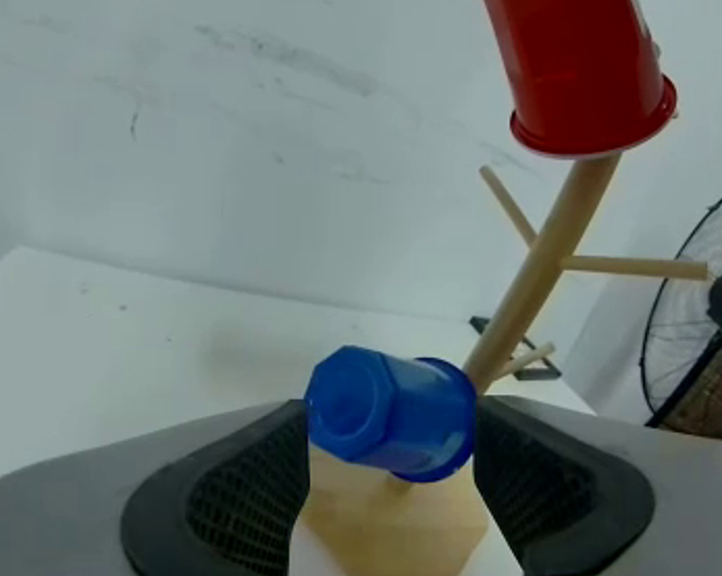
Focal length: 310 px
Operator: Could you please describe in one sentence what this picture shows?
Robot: The picture shows a gripper positioned around a blue cup beside a wooden stand with pegs, on which a red cup hangs, with a white wall behind and part of a fan at the right.
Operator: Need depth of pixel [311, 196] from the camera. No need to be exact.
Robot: ~37 centimetres
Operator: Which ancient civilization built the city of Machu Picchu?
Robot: Machu Picchu was built by the Inca civilization.
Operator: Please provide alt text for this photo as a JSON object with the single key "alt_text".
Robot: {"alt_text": "A gripper's two dark fingertips on either side of a blue cup, with a wooden rack holding a red cup on a white surface."}
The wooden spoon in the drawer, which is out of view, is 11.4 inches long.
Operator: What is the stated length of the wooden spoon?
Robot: The wooden spoon is stated to be 11.4 inches long.
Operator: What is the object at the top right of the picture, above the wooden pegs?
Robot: It is a red plastic cup, turned upside down.
